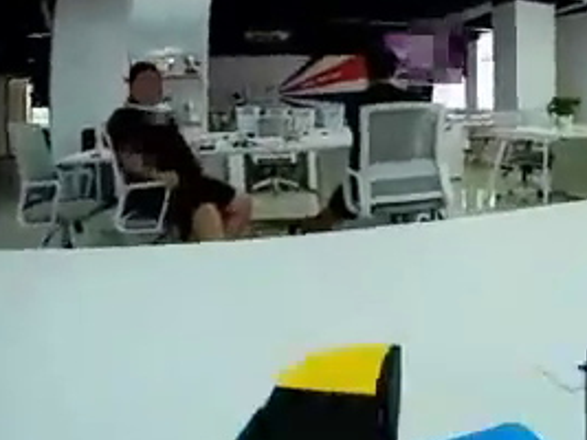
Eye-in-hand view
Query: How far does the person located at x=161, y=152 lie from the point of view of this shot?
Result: 97.8 inches or so.
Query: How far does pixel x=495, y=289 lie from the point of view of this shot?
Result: 21.7 inches or so.
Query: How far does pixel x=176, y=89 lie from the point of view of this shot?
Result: 141.8 inches or so.
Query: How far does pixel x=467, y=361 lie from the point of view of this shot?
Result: 15.9 inches or so.
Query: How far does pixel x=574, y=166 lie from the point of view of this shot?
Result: 153.8 inches or so.
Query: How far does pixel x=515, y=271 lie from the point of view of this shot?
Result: 23.5 inches or so.
